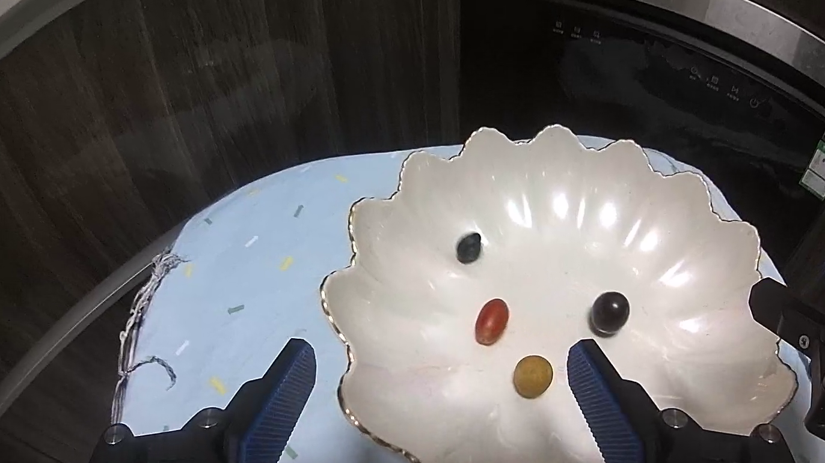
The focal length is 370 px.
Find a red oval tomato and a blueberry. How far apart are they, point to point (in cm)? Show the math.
Red oval tomato: pixel (492, 321), depth: about 21.8 cm
Blueberry: pixel (468, 248), depth: about 26.1 cm
Offset across the image: about 4.6 cm
Depth offset = 26.1 - 21.8 = 4.3 cm
Straight-line distance = sqrt(offset across the image^2 + depth offset^2) = sqrt(4.6^2 + 4.3^2) = 6.3 cm
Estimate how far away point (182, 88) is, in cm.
31.1
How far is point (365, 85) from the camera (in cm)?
50.9
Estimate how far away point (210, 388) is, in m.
0.201
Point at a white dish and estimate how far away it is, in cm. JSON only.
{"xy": [656, 221], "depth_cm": 25.2}
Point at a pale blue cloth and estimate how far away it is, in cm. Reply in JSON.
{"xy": [254, 293], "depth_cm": 25.8}
